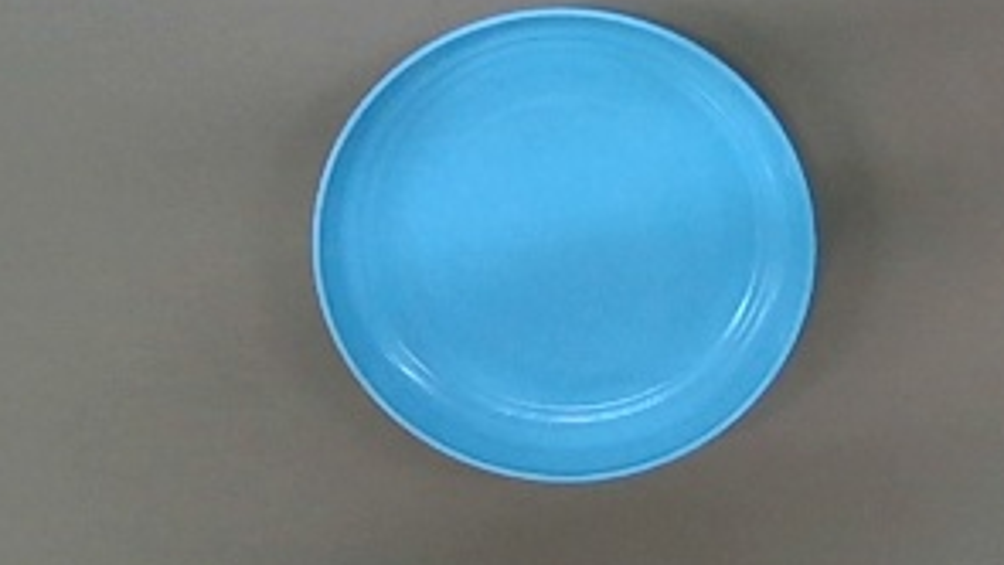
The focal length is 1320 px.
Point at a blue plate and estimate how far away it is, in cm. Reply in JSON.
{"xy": [563, 226], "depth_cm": 53.7}
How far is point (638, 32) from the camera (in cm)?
50.3
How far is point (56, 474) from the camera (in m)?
0.56
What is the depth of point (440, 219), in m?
0.53
